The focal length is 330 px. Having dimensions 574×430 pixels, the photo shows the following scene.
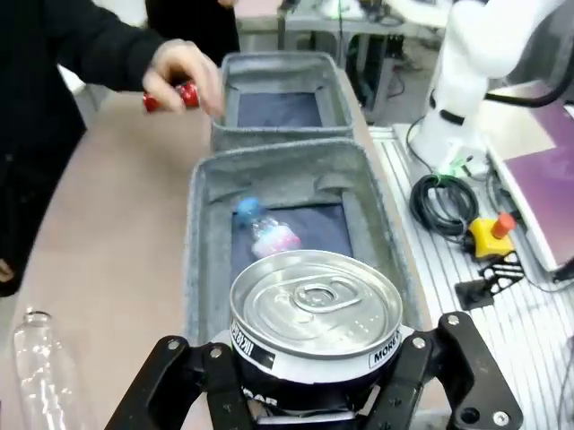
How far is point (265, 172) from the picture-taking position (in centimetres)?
43.9

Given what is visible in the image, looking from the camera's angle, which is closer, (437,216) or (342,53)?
(437,216)

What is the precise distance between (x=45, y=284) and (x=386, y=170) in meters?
0.711

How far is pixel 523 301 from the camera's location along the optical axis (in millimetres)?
517

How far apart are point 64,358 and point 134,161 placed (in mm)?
357

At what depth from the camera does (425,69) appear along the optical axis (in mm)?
2722

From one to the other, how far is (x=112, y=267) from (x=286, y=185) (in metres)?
0.274

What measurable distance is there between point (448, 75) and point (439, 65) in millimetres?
57

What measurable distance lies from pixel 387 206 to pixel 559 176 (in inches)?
24.93

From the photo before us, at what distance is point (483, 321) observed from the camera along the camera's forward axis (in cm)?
49.8

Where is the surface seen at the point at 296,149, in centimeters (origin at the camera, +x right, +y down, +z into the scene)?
(1.2, -9.1, 41.1)

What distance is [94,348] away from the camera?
1.103ft

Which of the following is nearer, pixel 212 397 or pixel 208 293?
pixel 212 397

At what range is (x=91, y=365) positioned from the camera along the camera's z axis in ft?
1.060

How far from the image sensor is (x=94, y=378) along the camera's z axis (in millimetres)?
313

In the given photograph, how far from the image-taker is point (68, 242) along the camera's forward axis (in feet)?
1.406

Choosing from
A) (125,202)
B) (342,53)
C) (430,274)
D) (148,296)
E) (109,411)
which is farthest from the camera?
(342,53)

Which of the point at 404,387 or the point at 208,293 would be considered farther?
the point at 208,293

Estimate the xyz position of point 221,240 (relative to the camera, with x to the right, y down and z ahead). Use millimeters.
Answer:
(-88, 27, 425)

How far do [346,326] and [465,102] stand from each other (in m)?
0.648

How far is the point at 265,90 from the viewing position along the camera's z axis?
2.172 ft

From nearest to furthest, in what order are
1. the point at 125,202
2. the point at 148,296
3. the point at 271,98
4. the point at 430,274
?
the point at 148,296, the point at 125,202, the point at 430,274, the point at 271,98

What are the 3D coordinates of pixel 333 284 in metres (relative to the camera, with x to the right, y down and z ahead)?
(0.016, 0.023, 0.112)
